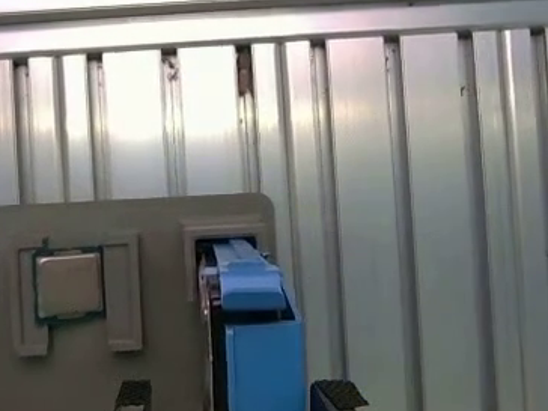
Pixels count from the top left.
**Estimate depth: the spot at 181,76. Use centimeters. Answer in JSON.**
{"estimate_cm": 31.5}

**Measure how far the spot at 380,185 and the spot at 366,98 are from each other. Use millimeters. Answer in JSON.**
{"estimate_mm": 48}

